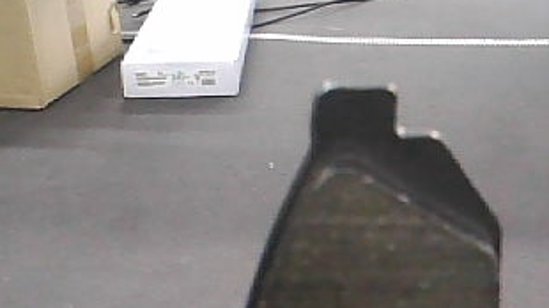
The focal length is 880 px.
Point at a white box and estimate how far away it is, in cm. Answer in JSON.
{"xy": [186, 52], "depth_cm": 107.7}
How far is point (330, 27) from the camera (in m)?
1.349
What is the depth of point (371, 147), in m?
0.117
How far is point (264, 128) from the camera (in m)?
0.975
